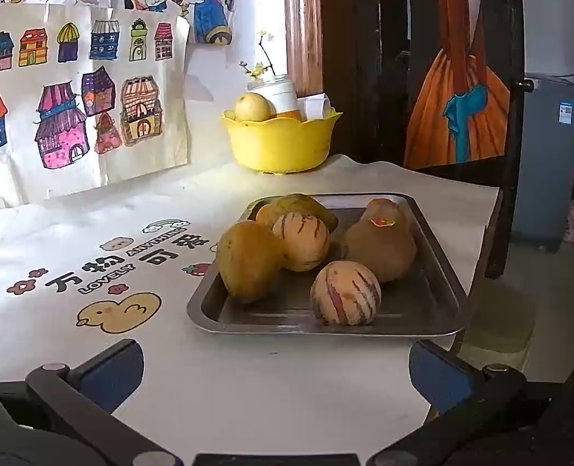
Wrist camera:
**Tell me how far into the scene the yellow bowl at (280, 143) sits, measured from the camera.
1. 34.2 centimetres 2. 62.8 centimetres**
2. 62.8 centimetres

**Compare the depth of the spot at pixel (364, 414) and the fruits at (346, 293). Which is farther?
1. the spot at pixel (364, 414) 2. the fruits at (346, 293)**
2. the fruits at (346, 293)

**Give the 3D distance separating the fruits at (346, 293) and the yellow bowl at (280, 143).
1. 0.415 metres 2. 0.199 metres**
1. 0.415 metres

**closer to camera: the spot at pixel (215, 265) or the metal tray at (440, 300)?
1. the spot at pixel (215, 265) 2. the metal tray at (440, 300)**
2. the metal tray at (440, 300)

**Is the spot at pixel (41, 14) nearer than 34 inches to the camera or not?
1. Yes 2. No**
1. Yes

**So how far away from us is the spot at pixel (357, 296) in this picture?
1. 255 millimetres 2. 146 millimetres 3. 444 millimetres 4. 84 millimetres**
1. 255 millimetres

